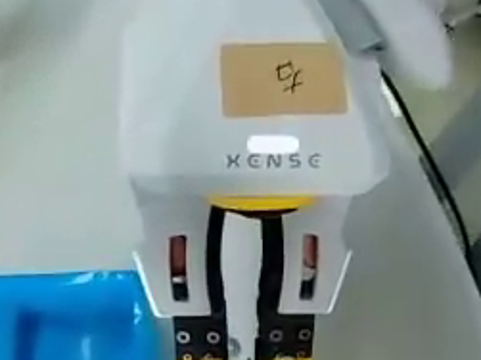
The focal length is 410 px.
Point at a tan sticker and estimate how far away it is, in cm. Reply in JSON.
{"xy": [269, 81], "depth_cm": 7.8}
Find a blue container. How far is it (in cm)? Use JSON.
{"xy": [66, 345], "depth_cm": 24.7}
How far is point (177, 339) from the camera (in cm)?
15.7
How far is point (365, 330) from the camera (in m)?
0.258
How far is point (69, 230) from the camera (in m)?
0.313
